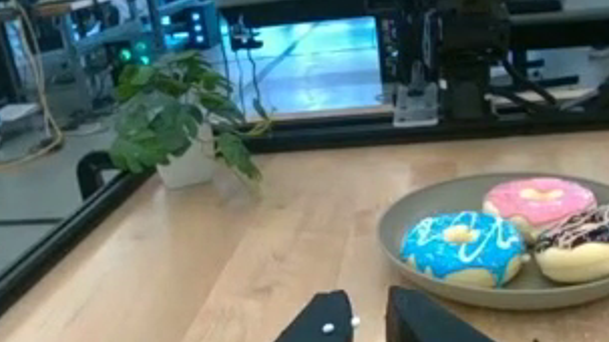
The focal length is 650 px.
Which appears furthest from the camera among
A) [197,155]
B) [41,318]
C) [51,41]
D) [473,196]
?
[51,41]

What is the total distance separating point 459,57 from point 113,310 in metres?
0.461

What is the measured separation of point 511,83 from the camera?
0.795 m

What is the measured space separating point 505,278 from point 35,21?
4.010 metres

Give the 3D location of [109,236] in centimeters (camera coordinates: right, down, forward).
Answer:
(-18.4, 6.2, 60.9)

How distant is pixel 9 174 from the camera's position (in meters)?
3.392

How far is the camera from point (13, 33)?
398.5cm

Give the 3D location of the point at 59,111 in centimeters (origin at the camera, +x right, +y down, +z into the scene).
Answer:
(-156.1, -37.5, 413.7)

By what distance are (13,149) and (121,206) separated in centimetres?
341.7

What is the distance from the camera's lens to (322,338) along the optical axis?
8.4 centimetres

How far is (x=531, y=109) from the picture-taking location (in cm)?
75.3

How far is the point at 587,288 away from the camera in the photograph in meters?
0.387

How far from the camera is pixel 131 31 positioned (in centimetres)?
418.4

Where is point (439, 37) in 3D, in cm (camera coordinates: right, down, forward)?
(14.5, -14.4, 71.0)

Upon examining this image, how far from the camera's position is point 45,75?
4068mm

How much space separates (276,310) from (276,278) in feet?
0.152

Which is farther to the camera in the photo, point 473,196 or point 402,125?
point 402,125

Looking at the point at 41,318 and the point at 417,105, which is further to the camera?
the point at 417,105

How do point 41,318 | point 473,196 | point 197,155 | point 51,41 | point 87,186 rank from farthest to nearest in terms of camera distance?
point 51,41, point 87,186, point 197,155, point 473,196, point 41,318

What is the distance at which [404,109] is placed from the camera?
79.2cm

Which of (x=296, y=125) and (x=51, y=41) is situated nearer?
(x=296, y=125)

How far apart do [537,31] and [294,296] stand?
0.787 meters

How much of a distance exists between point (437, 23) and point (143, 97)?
1.054ft
